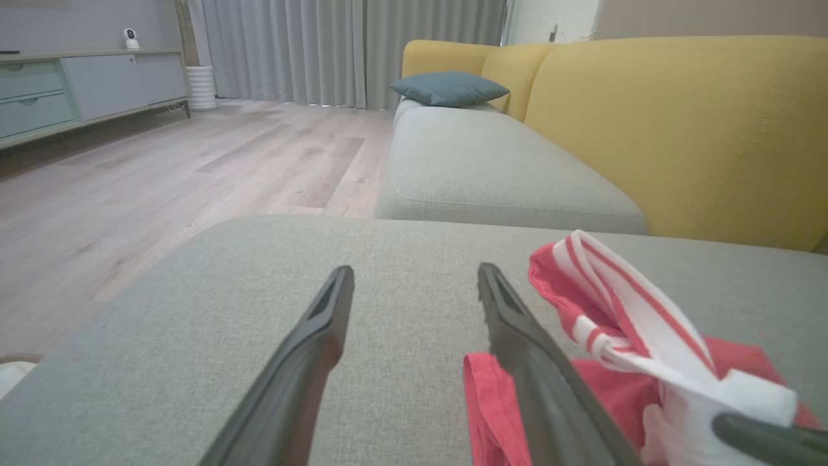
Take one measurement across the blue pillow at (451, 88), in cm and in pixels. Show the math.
Real size ≈ 65.3 cm
Endpoints: (390, 85), (509, 92)
Size in the image = √((509 − 390)² + (92 − 85)²) = 119 px
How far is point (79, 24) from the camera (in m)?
1.846
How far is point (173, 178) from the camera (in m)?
1.441
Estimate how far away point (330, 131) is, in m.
2.458
